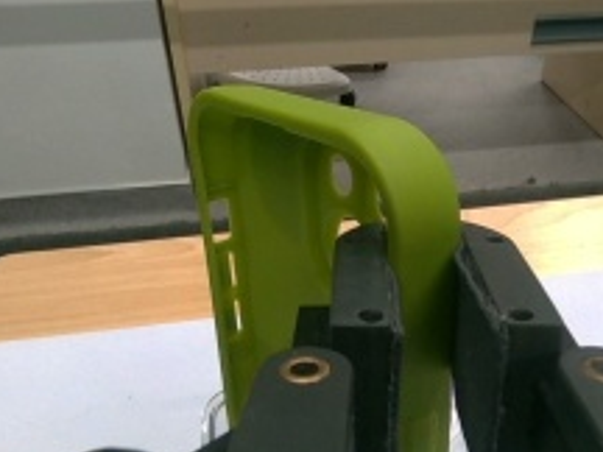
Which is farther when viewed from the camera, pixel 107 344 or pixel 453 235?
pixel 107 344

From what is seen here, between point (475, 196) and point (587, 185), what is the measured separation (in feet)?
1.015

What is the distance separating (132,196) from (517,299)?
1.439 meters

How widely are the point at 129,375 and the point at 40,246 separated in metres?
1.206

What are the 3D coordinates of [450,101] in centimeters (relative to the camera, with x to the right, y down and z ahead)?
(48.6, -40.2, 193.0)

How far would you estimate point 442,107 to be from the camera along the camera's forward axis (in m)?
1.909

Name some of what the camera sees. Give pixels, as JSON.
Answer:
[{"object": "green phone case", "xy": [322, 185]}]

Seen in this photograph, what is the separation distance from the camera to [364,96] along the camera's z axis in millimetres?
1983

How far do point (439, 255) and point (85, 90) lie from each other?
131.2 centimetres

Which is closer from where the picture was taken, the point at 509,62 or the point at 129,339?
the point at 129,339

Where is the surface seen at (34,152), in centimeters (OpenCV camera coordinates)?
(-57.3, -16.0, 136.2)

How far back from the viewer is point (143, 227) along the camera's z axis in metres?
1.427

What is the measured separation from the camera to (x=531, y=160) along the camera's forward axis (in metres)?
1.644

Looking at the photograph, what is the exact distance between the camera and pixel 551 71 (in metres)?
1.952

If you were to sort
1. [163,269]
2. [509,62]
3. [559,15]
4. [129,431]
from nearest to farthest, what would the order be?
[129,431] < [163,269] < [559,15] < [509,62]

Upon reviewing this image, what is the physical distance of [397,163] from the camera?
9.6 centimetres

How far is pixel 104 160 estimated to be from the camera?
4.572ft

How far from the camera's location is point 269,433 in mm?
62
